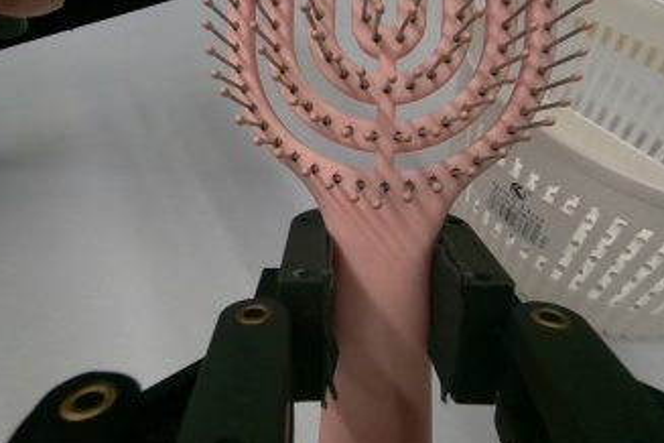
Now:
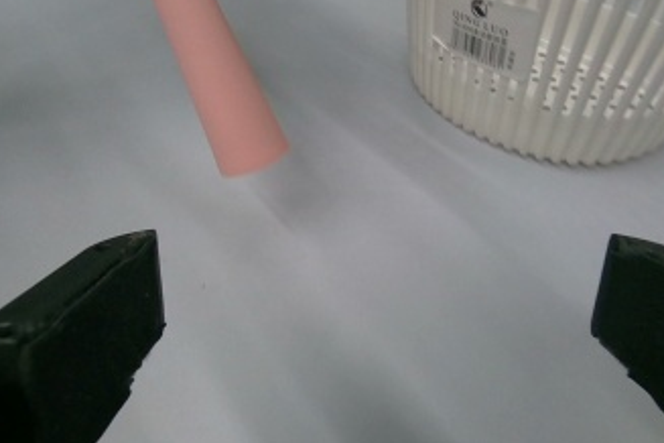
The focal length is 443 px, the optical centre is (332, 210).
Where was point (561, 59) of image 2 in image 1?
[594, 257]
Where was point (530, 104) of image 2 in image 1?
[555, 283]
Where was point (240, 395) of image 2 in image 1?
out of view
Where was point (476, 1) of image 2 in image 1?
[515, 184]
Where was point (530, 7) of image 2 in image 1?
[567, 211]
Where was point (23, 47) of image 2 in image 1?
[85, 92]
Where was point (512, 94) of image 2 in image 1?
[540, 266]
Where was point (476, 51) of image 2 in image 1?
[510, 221]
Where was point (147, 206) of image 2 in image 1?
[178, 300]
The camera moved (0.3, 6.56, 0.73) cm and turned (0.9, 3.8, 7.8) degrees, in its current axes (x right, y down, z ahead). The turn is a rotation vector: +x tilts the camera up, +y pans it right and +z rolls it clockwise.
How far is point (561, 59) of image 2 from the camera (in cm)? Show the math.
Same point in image 1: (594, 257)
Lens distortion: small
With the camera's turn undone = (594, 257) rotated by (-0.9, -3.8, -7.8) degrees = (560, 229)
Parallax in y = 229 − 59 = 170 px
Pixels from centre = 229 − 210 = 19 px
Depth = (focal length × move down − pixels from centre × move ahead) ÷ parallax = (443 × 6.56 − 19 × 0.73) ÷ 170 = (2906.08 − 13.87) ÷ 170 = 2892.21 ÷ 170 = 17.0 cm
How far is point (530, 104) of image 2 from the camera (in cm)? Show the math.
Same point in image 1: (555, 283)
Lens distortion: small
With the camera's turn undone = (555, 283) rotated by (-0.9, -3.8, -7.8) degrees = (528, 260)
Parallax in y = 260 − 104 = 156 px
Pixels from centre = 260 − 210 = 50 px
Depth = (focal length × move down − pixels from centre × move ahead) ÷ parallax = (443 × 6.56 − 50 × 0.73) ÷ 156 = (2906.08 − 36.5) ÷ 156 = 2869.58 ÷ 156 = 18.4 cm
